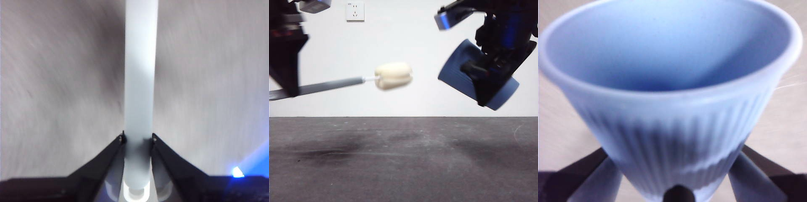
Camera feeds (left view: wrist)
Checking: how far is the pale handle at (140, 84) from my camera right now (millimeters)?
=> Looks like 113 mm.
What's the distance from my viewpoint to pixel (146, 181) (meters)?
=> I'd say 0.121 m.
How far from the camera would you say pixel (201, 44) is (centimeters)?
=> 23.1 cm, roughly.
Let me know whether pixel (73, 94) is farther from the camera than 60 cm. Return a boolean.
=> False
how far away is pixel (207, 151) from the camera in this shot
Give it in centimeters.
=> I'd say 23.3 cm.
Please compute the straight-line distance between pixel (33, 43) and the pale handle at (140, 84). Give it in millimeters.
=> Best guess: 214 mm.
